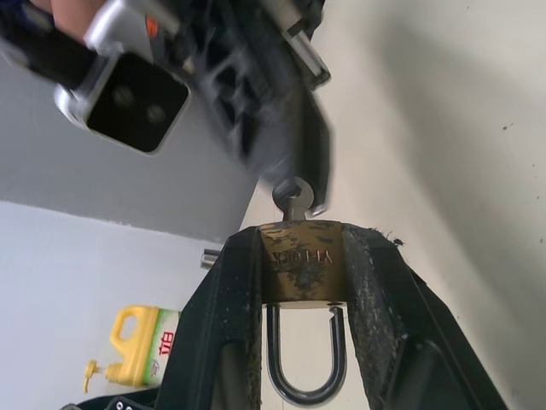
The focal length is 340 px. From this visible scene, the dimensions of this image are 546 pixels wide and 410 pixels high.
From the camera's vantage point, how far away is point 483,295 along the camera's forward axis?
14.1 centimetres

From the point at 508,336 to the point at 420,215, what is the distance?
0.080 meters

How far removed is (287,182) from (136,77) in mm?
100

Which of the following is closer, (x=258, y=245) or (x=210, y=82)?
(x=258, y=245)

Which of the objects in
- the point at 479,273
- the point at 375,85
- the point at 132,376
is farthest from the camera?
the point at 132,376

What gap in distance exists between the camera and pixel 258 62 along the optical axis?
9.9 cm

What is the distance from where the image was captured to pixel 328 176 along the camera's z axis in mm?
105

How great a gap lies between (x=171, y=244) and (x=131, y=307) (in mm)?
268

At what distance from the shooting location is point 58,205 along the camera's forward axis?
2.596ft

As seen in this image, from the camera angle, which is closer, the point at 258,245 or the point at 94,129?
the point at 258,245

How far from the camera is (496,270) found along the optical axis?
13.8 centimetres

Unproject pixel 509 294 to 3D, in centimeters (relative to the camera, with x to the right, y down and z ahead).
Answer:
(9.3, 3.4, 13.0)

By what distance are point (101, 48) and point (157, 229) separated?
74.8 cm

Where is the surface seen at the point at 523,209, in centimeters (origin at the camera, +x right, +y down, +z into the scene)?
(10.0, 0.1, 13.2)

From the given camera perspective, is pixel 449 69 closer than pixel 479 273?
No

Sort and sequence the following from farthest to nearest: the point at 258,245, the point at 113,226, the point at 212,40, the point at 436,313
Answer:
the point at 113,226 → the point at 212,40 → the point at 258,245 → the point at 436,313

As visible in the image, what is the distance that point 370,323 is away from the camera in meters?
0.071

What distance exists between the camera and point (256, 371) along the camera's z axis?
2.61 inches

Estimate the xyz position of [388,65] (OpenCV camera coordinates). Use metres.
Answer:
(0.090, -0.110, 0.261)

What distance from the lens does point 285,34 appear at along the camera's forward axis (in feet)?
0.373

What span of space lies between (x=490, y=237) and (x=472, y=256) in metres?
0.012

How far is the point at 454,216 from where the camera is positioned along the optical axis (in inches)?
6.59

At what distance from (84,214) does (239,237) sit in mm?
848
